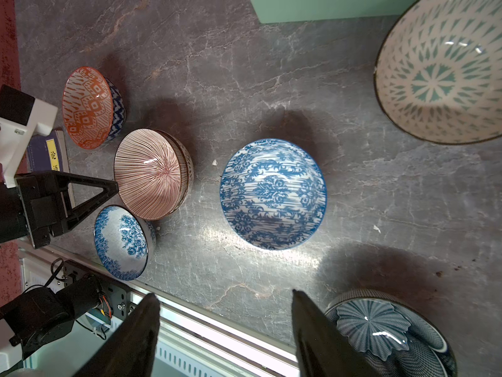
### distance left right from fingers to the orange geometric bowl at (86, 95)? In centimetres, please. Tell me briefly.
Estimate: 23.8 cm to the left.

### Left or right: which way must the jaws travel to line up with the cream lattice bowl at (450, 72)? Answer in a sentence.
I'd say right.

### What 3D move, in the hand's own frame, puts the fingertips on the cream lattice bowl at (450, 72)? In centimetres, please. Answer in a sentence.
Move 22.2 cm to the right, 8.7 cm up and 17.0 cm forward.

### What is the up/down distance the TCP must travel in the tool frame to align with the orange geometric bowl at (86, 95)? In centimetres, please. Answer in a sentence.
Moving 5.4 cm up aligns it.

